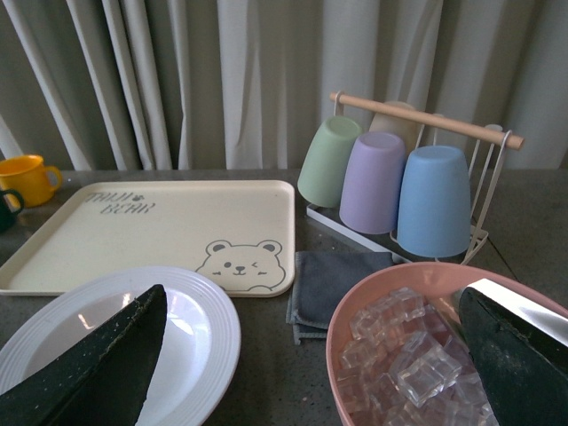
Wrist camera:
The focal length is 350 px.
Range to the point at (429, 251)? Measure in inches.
Approx. 14.8 inches
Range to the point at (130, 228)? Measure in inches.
Approx. 20.9 inches
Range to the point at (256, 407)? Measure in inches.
Approx. 11.9 inches
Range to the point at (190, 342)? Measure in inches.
Approx. 13.7 inches
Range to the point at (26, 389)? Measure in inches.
Approx. 2.4 inches
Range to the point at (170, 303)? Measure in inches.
Approx. 14.8 inches
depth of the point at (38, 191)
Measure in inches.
Approx. 23.2 inches
